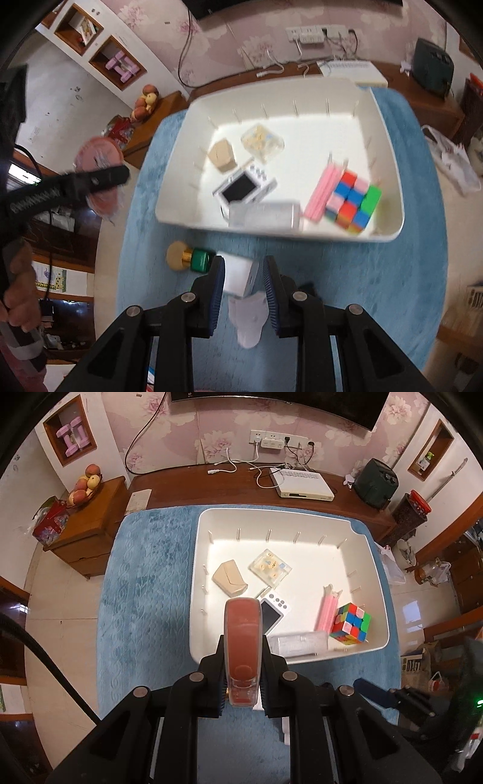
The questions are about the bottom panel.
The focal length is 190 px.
greater camera distance (the dark appliance at (376,483), the white bin at (196,561)): The dark appliance
the wooden counter at (196,486) distance from viewpoint: 31 inches
